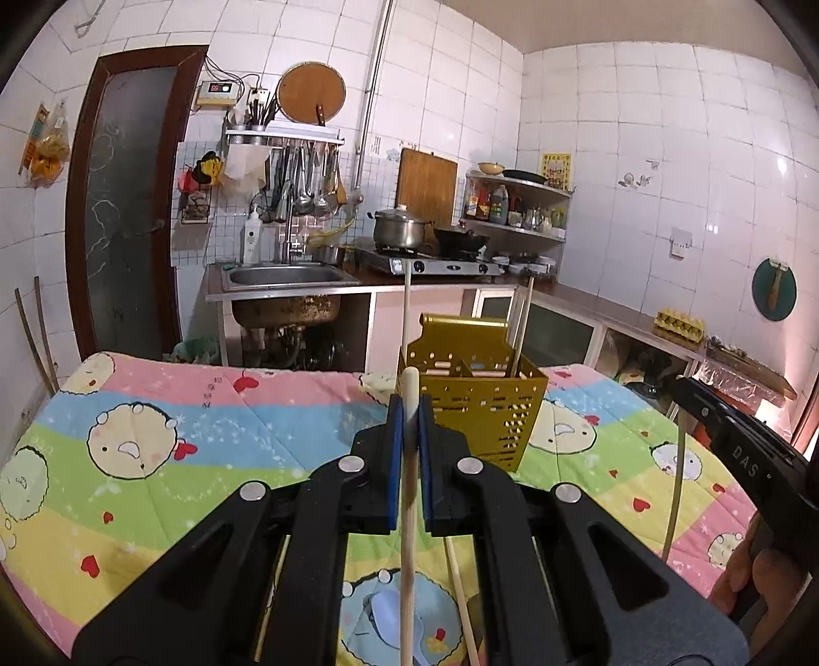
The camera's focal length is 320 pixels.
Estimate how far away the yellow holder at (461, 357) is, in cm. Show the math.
Physical size ≈ 16.1 cm
Edges: (407, 352), (538, 410)
Apparent size = √((538 − 407)² + (410 − 352)²) = 143 px
Distance = focal length × physical size ÷ apparent size = 320 × 16.1 ÷ 143 = 36.0 cm
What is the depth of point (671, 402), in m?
1.03
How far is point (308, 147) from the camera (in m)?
1.31
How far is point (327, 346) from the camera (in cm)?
154.9
